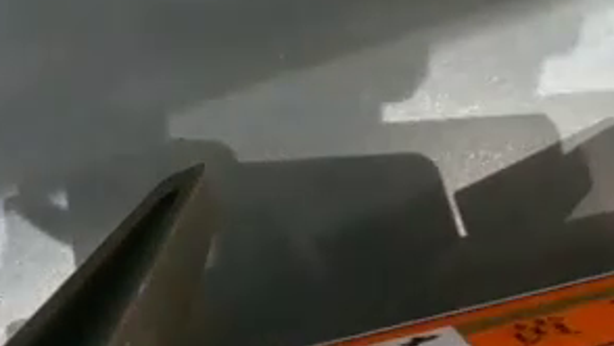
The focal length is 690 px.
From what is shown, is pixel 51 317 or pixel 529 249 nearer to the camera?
pixel 51 317

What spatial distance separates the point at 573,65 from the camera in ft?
0.509

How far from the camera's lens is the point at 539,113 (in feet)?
0.509

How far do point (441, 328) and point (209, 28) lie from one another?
81mm

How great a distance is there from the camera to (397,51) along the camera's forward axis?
0.156m

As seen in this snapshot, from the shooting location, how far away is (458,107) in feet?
0.509

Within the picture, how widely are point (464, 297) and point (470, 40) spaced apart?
6.0 cm

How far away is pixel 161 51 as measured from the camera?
0.512ft

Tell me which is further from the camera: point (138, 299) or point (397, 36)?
point (397, 36)

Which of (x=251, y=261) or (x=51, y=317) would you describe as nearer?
(x=51, y=317)

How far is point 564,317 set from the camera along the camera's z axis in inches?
5.00

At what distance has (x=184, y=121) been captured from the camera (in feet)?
0.511

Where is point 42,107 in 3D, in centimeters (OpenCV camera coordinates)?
(-5.3, -1.3, 15.6)

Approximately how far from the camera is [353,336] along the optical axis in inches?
5.70

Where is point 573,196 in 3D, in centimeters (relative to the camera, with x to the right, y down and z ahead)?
(6.4, 0.5, 15.6)

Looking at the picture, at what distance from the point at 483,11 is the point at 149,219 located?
0.289 feet

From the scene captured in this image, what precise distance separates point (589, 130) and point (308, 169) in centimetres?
6.7

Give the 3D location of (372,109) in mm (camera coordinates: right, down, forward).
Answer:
(15, -14, 155)

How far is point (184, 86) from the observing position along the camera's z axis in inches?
6.14

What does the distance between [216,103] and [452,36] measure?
2.14 inches

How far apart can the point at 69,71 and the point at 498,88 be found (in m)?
0.092
